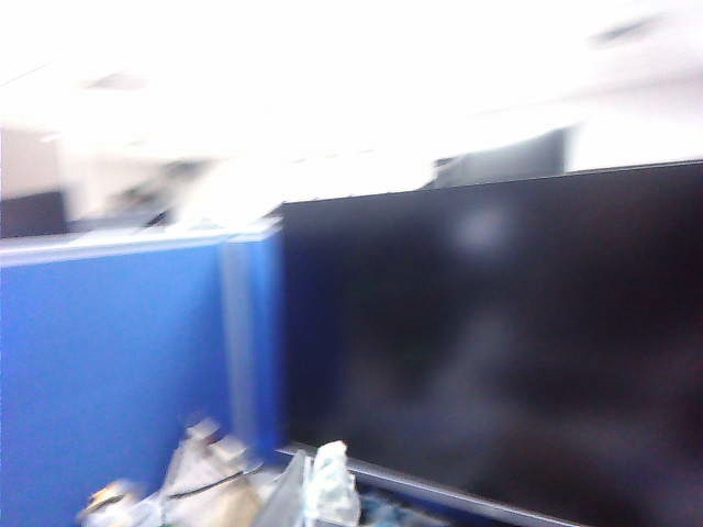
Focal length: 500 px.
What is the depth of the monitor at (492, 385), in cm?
53.7
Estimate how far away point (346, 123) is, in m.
3.691
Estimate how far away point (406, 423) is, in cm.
59.0
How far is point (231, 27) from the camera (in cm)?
296.5
